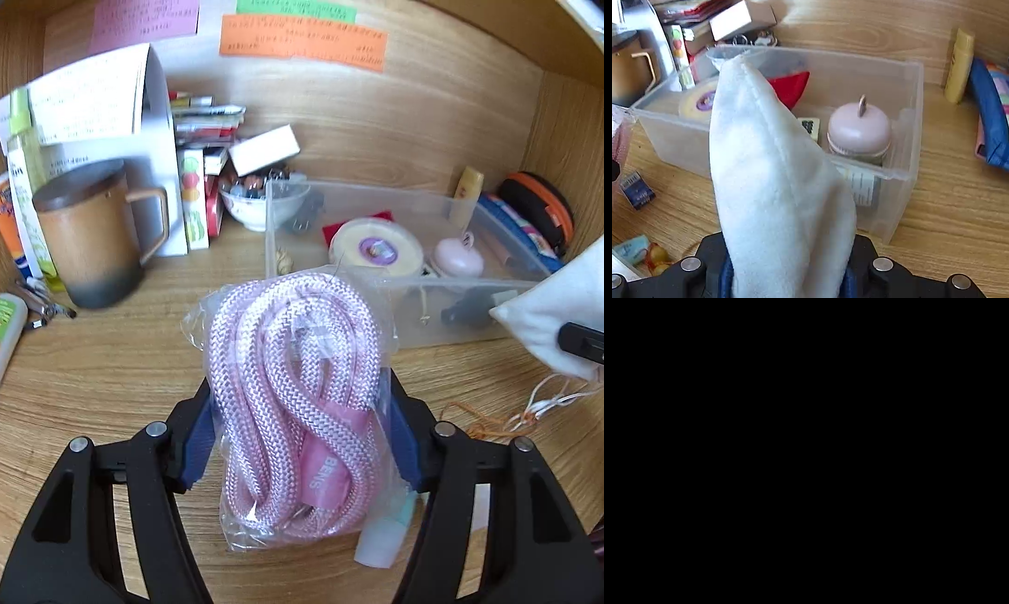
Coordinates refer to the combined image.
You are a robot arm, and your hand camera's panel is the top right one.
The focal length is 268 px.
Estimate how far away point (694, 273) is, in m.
0.07
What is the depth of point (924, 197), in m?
0.21
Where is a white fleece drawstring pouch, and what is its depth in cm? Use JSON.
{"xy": [780, 198], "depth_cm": 7.6}
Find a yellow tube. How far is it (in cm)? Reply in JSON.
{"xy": [961, 64], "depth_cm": 27.0}
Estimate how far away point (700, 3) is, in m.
0.32
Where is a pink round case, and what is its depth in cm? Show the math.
Pixel: (859, 128)
Edge pixels: (829, 120), (892, 135)
Span in pixels = √((892 − 829)² + (135 − 120)²) = 65 px
Actual span ≈ 6.0 cm
Distance = focal length × actual span ÷ span in pixels = 268 × 6.0 ÷ 65 = 24.7 cm
